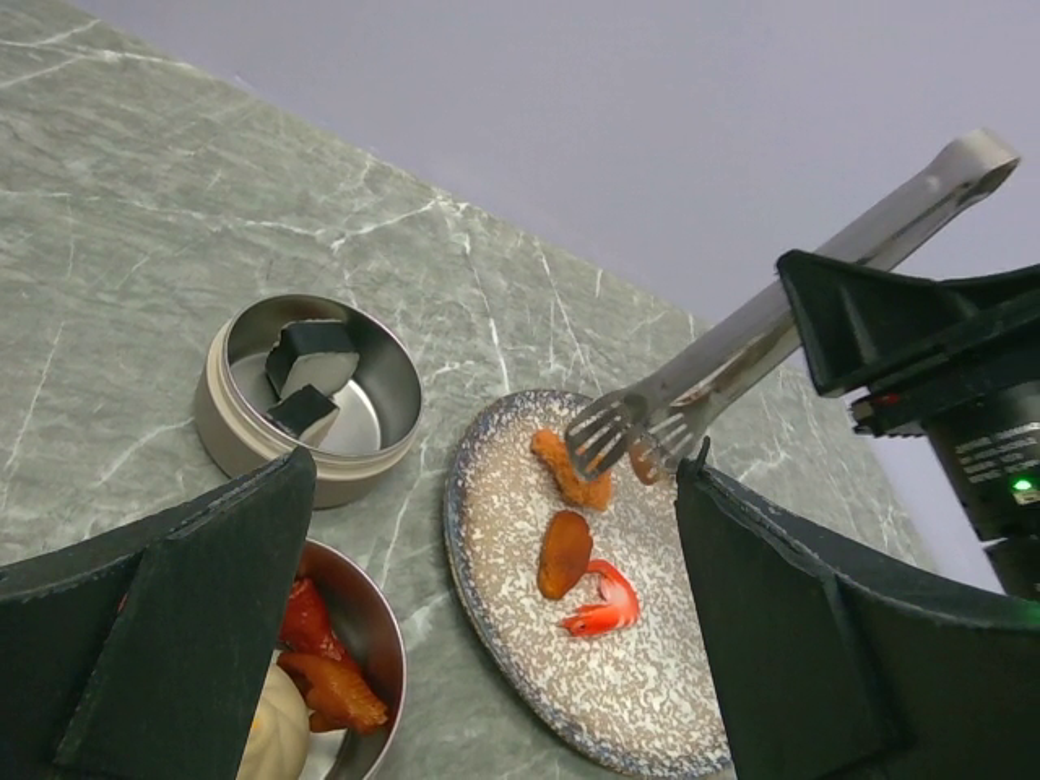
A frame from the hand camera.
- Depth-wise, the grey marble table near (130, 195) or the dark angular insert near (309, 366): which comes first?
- The nearer one is the dark angular insert.
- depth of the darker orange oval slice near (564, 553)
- It's 40.0 centimeters away.
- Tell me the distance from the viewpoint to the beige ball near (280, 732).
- Estimated at 23.4 centimeters.
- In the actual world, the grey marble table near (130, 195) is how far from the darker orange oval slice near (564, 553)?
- It's about 35.8 centimeters.
